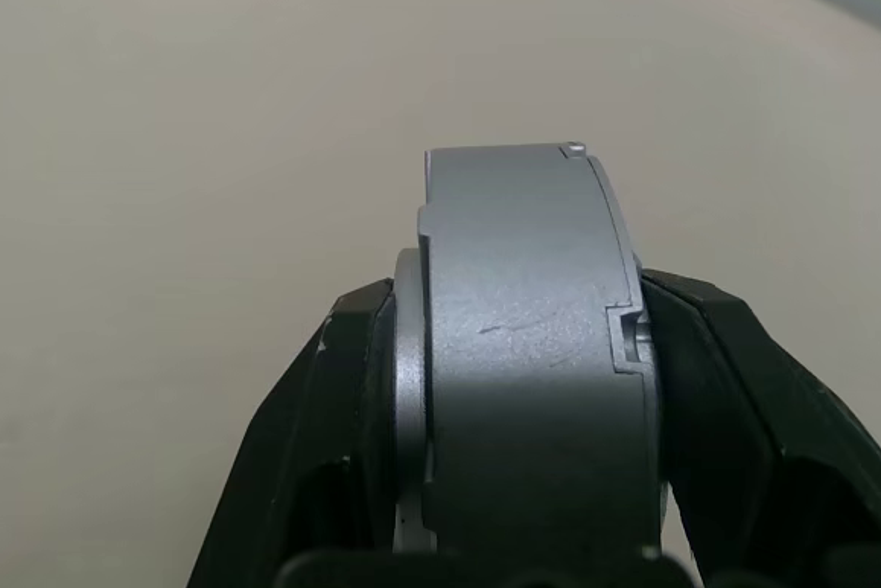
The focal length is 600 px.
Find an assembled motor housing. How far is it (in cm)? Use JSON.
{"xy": [525, 345], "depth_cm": 7.7}
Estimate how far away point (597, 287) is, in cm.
8.3
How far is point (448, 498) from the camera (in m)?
0.072
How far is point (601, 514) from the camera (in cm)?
7.1
